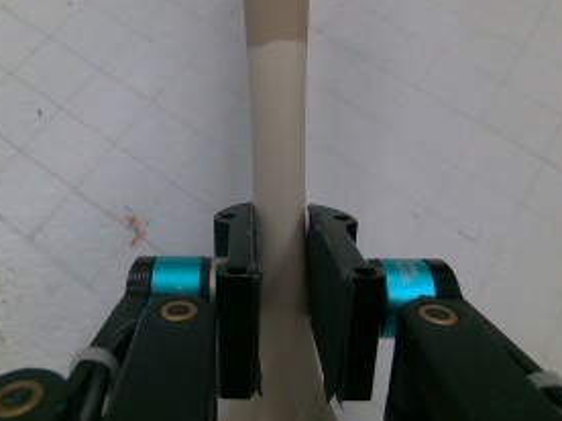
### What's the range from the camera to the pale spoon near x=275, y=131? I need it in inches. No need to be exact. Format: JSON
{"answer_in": 4}

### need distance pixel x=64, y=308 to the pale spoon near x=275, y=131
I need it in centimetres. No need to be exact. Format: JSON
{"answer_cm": 8}

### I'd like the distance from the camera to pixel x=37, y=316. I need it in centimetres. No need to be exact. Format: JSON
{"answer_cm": 12}

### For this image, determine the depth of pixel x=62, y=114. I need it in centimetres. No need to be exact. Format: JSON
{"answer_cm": 14}

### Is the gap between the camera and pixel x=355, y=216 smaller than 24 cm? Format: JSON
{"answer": true}

